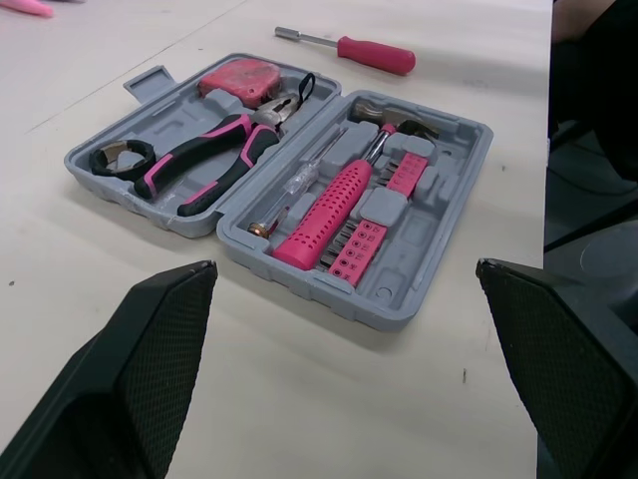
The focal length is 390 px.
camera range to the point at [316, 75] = 33.8 cm
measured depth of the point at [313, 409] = 17.3 cm
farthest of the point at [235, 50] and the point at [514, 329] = The point at [235, 50]
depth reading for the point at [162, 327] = 7.0 cm
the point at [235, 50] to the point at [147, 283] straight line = 41.1 cm
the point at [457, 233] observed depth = 24.9 cm
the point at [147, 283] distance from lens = 7.6 cm
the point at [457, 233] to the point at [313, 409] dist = 14.3 cm
